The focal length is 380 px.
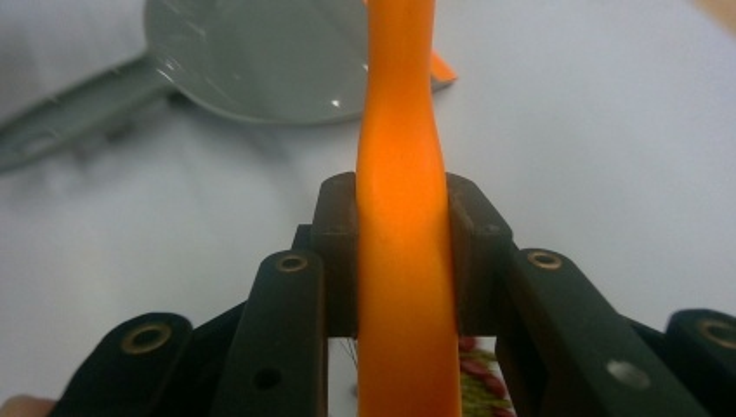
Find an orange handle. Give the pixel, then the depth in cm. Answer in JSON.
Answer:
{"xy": [403, 261], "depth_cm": 7.4}

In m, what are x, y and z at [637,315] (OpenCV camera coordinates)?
(0.139, 0.054, 0.191)

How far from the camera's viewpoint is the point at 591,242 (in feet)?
0.670

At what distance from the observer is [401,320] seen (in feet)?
0.247

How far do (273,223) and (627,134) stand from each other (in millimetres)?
217

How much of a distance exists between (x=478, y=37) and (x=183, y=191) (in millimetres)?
213

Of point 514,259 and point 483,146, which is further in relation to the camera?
point 483,146

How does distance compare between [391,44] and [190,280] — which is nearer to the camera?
[391,44]

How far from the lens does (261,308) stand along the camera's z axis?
0.061 metres

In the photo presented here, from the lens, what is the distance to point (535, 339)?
61 mm

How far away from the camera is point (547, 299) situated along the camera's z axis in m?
0.062

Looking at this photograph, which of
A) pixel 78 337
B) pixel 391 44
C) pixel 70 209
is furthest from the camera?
pixel 70 209

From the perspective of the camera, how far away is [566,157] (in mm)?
222

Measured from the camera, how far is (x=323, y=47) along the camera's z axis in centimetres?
24.5

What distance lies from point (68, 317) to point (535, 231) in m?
0.251

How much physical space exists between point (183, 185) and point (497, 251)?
19.6 centimetres

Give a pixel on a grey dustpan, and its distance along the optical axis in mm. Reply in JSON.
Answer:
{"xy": [262, 59], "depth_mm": 243}

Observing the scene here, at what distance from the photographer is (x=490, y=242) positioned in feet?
0.240

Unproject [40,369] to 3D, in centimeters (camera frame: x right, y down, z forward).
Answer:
(-16.0, 7.8, 18.4)
